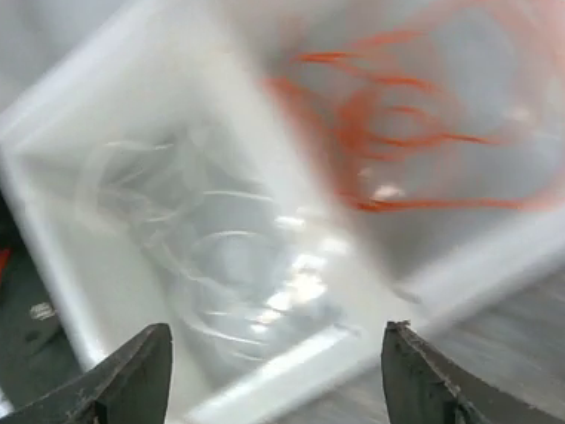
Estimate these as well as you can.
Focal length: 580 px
1. Would you say the spot at pixel (x=278, y=107) or the spot at pixel (x=298, y=310) is farther from the camera?
A) the spot at pixel (x=278, y=107) B) the spot at pixel (x=298, y=310)
B)
2. the spot at pixel (x=52, y=223) or the spot at pixel (x=17, y=315) nearer to camera
A) the spot at pixel (x=17, y=315) B) the spot at pixel (x=52, y=223)
B)
3. what is distance of the spot at pixel (x=122, y=89) to the camera
A) 27.9cm B) 50.7cm
A)
4. Tell me the distance from the camera to the spot at pixel (x=504, y=120).
A) 215.1cm B) 108.6cm C) 54.8cm D) 27.7cm
D)
5. How far back from the lens is the spot at pixel (x=559, y=335)?
A) 6.2cm B) 12.7cm C) 26.2cm
C)
6. Taking depth into account, what's the distance between the spot at pixel (x=278, y=107) and the spot at pixel (x=504, y=120)?
A) 23.2cm B) 7.9cm C) 16.2cm D) 11.3cm
D)
7. Distance of the spot at pixel (x=122, y=89) relative to the spot at pixel (x=559, y=335)?
A) 44.4cm B) 23.4cm C) 12.3cm D) 6.5cm
B)
